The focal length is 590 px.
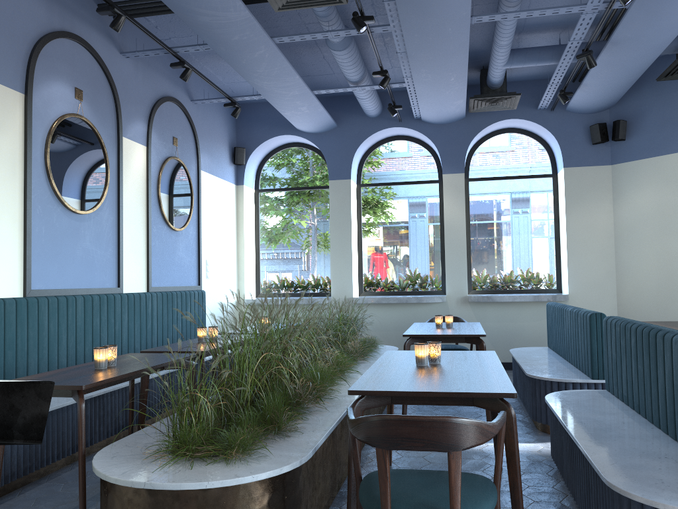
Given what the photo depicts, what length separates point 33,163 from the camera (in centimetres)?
452

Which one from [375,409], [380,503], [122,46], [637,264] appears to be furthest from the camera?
[637,264]

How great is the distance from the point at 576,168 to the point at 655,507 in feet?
21.3

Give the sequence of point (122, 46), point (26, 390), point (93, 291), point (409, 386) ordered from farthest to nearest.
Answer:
1. point (122, 46)
2. point (93, 291)
3. point (409, 386)
4. point (26, 390)

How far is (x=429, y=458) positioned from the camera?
4.03 metres

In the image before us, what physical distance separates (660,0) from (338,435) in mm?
4188

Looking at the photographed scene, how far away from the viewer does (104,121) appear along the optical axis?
545 cm

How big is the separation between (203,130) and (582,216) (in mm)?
5102

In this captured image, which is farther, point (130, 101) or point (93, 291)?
point (130, 101)

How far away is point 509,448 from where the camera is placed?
7.82 ft

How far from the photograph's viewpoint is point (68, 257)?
4896 millimetres

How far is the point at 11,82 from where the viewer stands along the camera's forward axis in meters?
4.32

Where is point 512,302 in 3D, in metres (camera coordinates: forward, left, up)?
(7.89, -2.33, -0.64)

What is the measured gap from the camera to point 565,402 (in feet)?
11.9

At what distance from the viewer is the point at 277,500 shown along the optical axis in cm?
239

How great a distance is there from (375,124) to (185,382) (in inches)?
249

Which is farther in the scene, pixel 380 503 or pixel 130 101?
pixel 130 101

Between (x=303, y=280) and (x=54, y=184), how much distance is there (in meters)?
4.71

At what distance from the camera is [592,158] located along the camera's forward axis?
25.5 ft

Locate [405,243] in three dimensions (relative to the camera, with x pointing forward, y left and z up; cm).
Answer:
(870, -99, 16)

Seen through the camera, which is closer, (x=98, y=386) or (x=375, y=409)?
(x=98, y=386)

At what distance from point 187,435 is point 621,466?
1821mm

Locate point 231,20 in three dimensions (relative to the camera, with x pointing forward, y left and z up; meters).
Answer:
(4.87, 0.89, 1.94)
